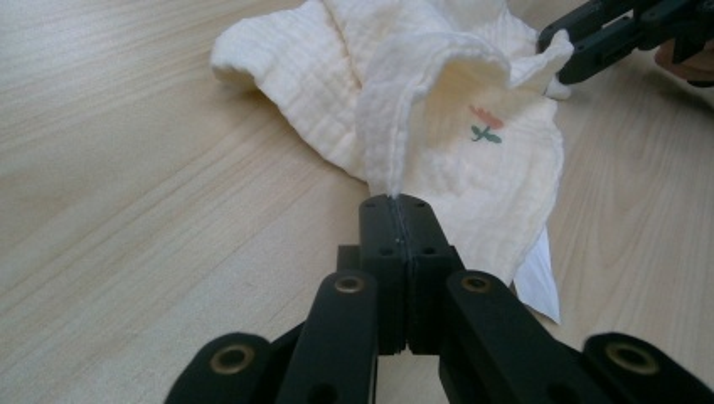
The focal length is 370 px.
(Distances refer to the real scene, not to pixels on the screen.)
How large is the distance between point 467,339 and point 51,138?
149 millimetres

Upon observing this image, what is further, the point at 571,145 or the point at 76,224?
the point at 571,145

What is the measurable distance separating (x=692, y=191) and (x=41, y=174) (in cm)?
32.7

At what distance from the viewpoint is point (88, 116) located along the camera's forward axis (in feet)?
0.445

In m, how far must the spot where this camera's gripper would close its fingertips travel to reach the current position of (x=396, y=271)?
0.036

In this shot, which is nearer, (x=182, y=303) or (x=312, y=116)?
(x=182, y=303)

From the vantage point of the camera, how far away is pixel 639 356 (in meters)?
0.054

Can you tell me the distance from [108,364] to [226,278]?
3.8 cm

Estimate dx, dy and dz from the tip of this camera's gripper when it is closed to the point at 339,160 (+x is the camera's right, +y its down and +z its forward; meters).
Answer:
(-0.017, -0.024, 0.037)

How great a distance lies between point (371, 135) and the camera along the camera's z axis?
12.2 cm

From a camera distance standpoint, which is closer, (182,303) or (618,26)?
(182,303)

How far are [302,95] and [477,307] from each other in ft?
0.379

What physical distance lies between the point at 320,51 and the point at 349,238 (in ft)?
0.280

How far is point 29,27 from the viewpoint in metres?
0.148

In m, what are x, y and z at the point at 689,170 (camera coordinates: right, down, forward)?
(0.214, -0.020, 0.233)

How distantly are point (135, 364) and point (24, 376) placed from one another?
25 millimetres

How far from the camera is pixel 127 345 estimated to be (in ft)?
0.338

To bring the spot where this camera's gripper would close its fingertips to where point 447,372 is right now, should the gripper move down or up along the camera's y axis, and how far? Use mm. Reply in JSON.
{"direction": "down", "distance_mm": 27}

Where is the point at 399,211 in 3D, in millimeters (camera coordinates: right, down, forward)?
(11, 2, 98)

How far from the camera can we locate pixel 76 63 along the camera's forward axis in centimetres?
14.6

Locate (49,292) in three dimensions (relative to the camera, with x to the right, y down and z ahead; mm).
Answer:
(-89, 26, 104)

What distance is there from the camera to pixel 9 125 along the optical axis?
0.412 feet

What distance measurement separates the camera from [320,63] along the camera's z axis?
0.159 meters

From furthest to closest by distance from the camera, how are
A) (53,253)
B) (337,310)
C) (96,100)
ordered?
(96,100), (53,253), (337,310)

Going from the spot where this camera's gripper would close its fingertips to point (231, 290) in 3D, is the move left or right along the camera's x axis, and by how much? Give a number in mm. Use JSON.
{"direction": "left", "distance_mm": 51}

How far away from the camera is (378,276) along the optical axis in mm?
79

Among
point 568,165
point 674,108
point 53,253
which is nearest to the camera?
point 53,253
